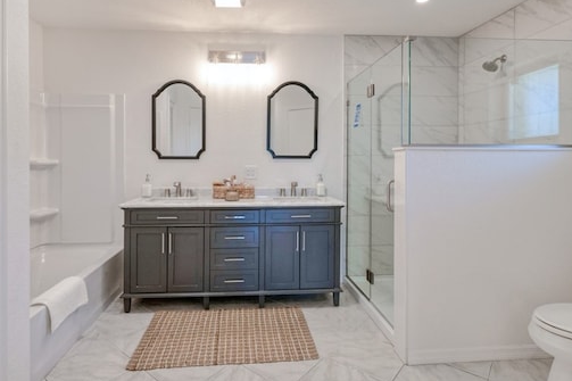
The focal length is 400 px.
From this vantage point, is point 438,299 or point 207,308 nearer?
point 438,299

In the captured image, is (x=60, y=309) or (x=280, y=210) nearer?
(x=60, y=309)

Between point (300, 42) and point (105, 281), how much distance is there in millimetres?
2546

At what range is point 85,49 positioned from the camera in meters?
3.48

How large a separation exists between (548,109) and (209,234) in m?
2.50

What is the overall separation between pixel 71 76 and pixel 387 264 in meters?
3.05

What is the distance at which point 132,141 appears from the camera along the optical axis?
354cm

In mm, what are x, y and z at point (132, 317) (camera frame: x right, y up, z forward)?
(-1085, -904, 2907)

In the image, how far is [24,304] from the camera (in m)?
1.80

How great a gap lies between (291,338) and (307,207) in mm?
964

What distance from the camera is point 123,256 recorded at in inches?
126

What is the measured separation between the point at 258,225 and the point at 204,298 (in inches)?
26.9

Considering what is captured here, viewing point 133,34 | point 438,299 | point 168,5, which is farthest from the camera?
point 133,34

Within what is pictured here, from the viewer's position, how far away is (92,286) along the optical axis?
283 centimetres

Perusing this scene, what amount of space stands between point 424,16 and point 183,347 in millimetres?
2956

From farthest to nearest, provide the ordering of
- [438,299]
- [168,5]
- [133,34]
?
[133,34]
[168,5]
[438,299]

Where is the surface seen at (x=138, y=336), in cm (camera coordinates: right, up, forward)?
(-94, -92, 260)

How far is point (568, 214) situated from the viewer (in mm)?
2213

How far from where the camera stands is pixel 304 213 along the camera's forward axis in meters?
3.05

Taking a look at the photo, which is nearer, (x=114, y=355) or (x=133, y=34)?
(x=114, y=355)

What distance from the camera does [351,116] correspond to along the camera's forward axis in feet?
11.4

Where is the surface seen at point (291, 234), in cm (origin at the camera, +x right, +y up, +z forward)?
(5, -34, 304)

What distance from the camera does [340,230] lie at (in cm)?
333
